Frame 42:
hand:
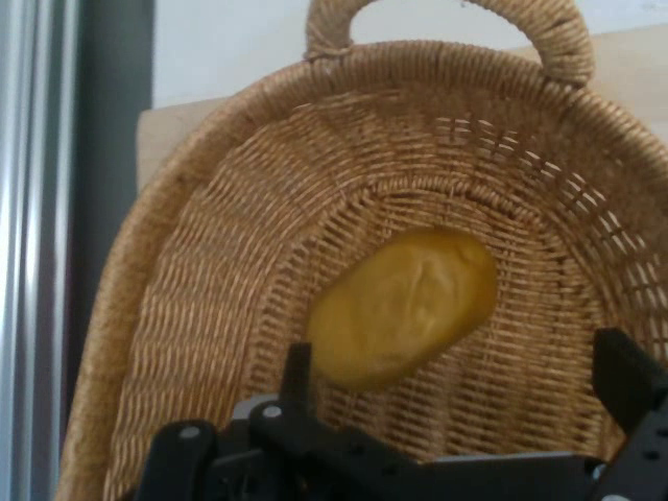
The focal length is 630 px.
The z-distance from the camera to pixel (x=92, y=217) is 553 mm.
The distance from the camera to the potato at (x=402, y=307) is 254 mm.
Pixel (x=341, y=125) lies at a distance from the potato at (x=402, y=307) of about 97 mm.
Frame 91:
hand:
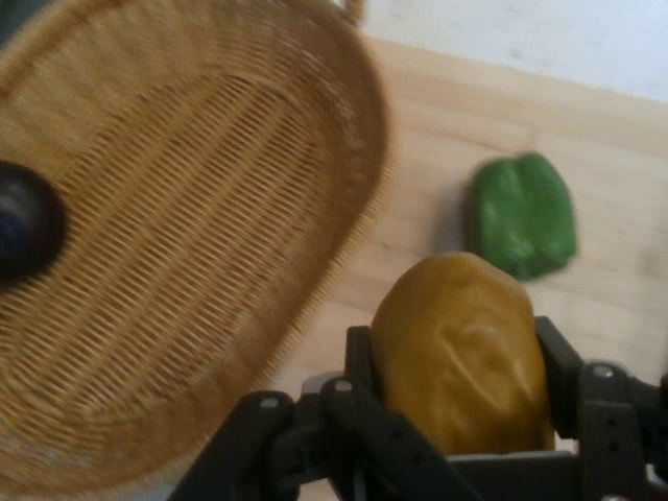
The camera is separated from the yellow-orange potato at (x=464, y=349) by 151 mm.
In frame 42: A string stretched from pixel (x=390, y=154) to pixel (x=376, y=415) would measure 127 mm.
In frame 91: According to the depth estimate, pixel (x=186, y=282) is 430 mm from the camera.
